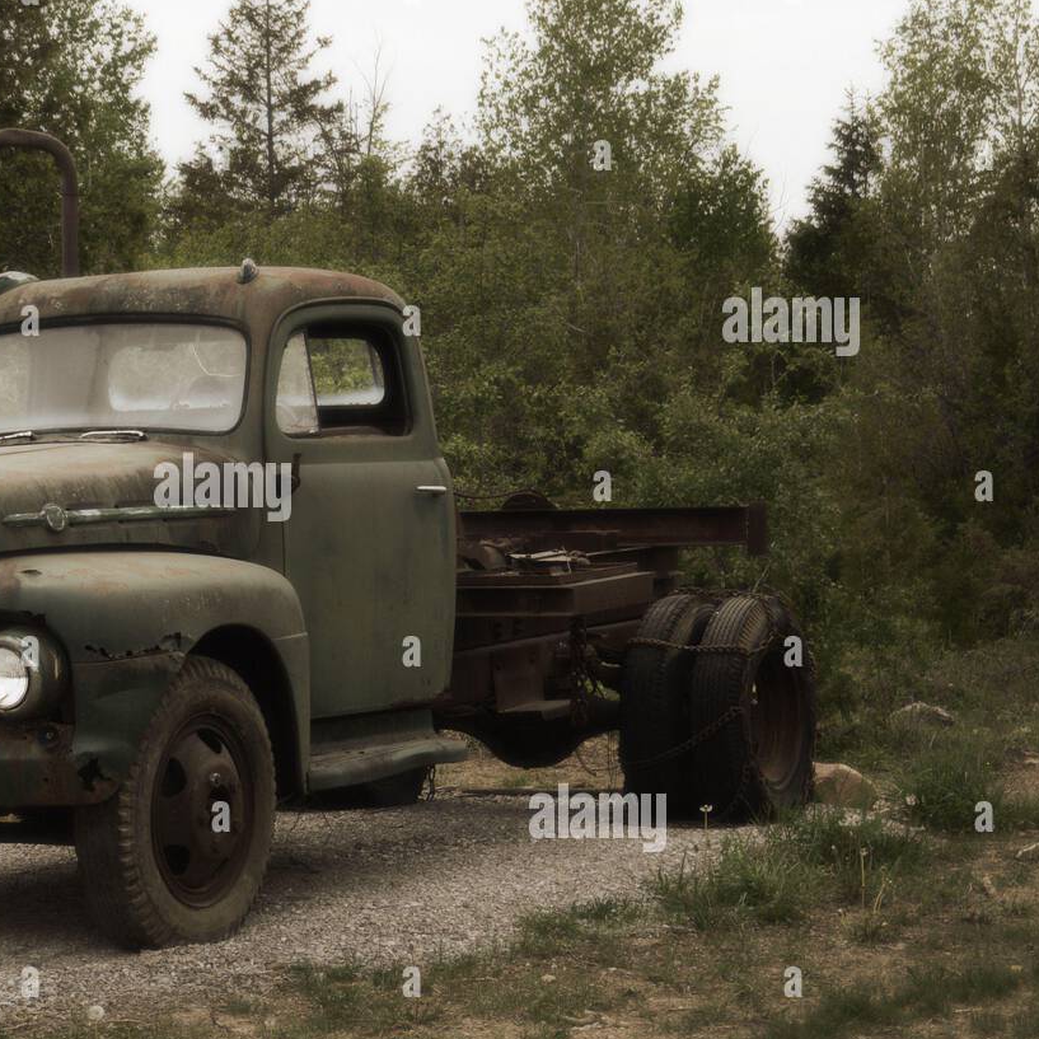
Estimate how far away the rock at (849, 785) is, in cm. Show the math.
Edges: (813, 791), (876, 791)
True size: about 31.9 cm
Apparent size = 876 - 813 = 63 px
Focal length: about 2260 px
Distance = focal length * true size / apparent size = 2260 * 31.9 / 63 = 1144.3 cm
